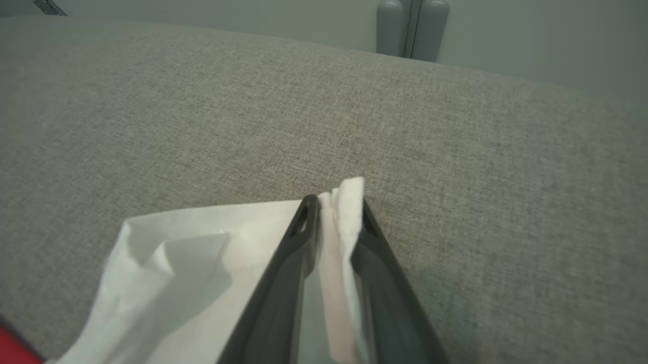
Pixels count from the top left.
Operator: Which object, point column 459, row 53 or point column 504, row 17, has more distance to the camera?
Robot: point column 459, row 53
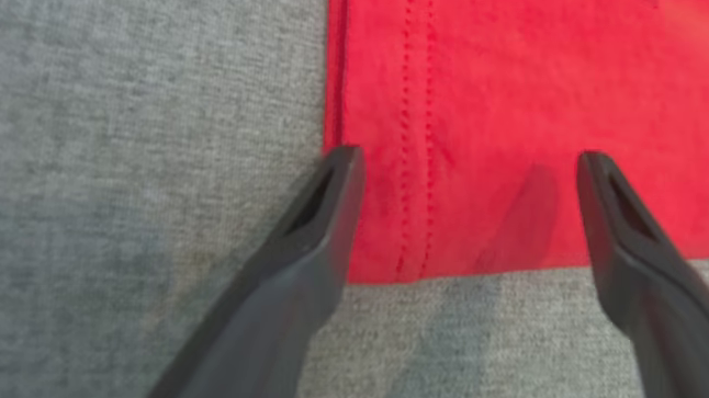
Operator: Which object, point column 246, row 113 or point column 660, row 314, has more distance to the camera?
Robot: point column 246, row 113
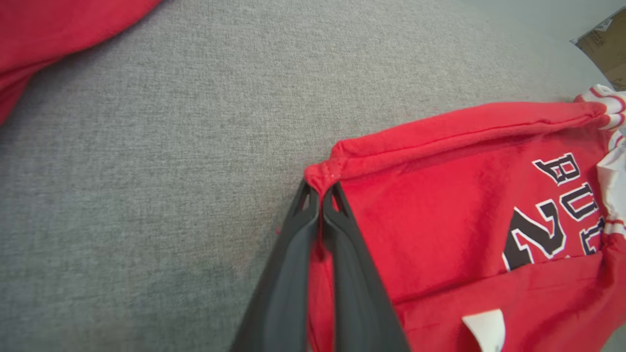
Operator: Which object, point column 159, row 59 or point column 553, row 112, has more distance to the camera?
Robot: point column 553, row 112
